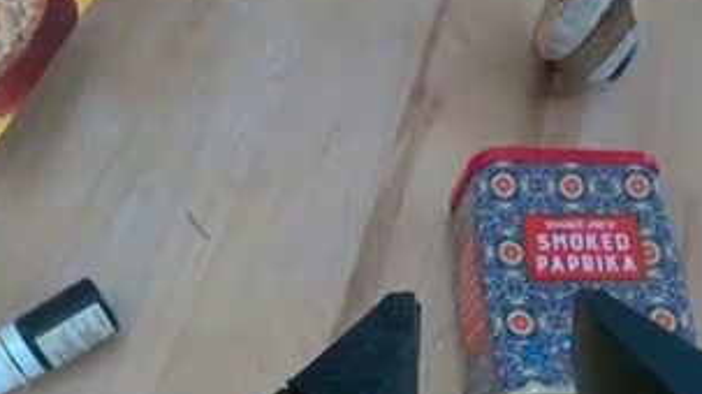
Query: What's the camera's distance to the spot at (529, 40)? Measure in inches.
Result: about 12.6 in
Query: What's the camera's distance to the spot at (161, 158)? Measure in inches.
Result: about 10.7 in
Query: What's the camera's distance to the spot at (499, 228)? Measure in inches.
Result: about 9.0 in
